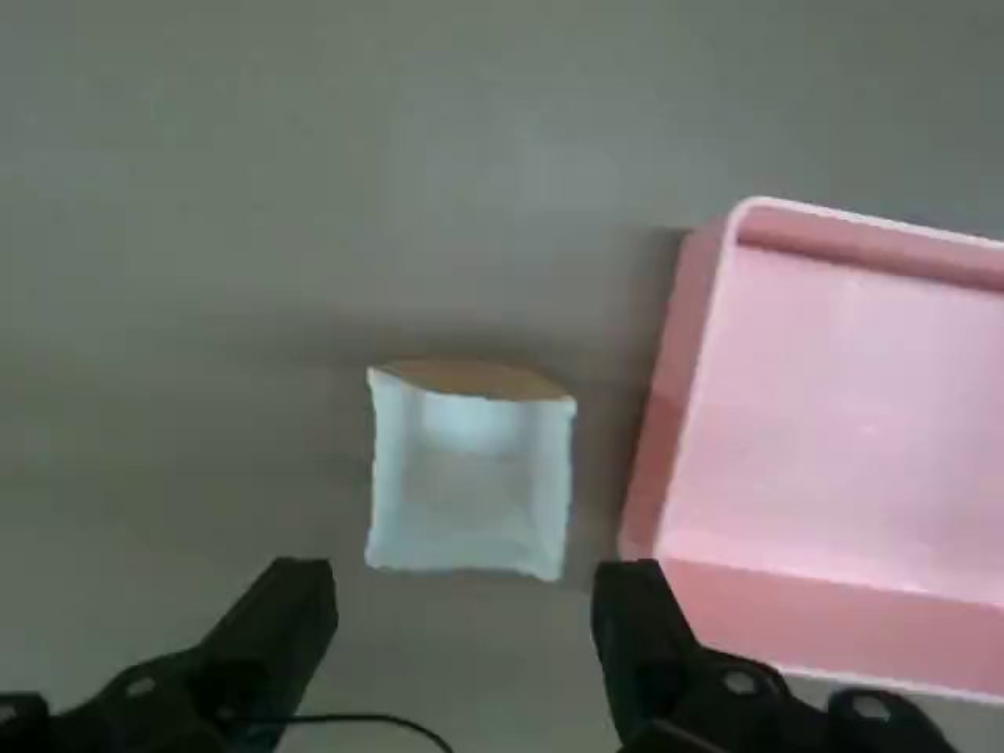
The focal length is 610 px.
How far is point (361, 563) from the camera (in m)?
0.420
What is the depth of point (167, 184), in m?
0.367
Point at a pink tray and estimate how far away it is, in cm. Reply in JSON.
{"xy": [849, 441], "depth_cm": 40.6}
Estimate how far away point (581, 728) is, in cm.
45.0
